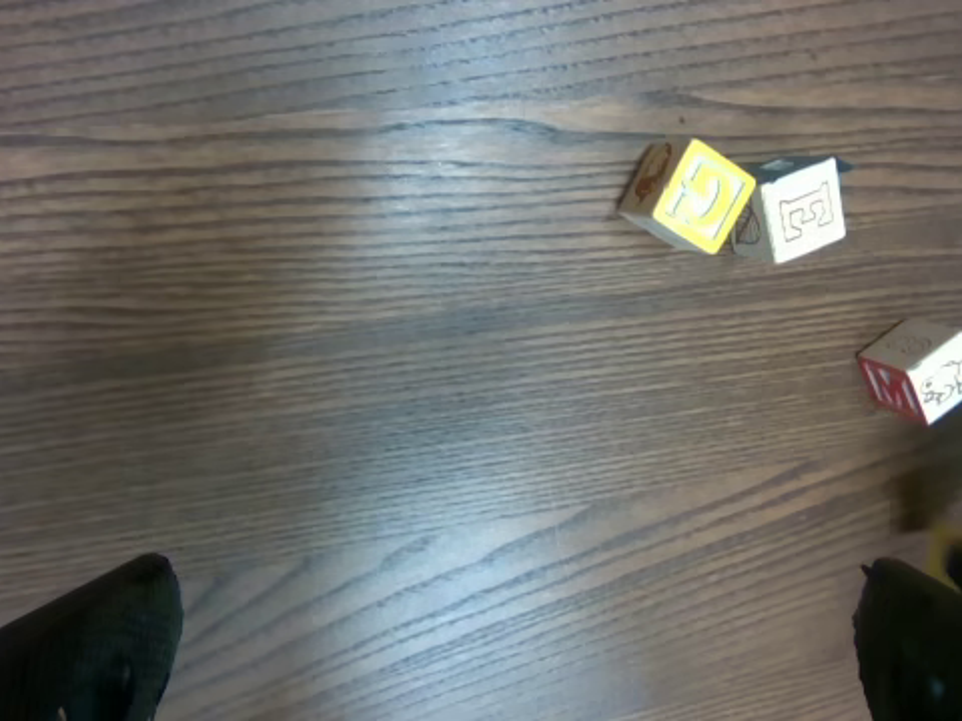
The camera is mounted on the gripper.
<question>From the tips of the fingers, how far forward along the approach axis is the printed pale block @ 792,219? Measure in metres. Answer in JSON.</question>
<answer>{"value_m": 0.160}</answer>
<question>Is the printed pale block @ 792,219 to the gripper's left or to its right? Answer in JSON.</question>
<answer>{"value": "right"}</answer>
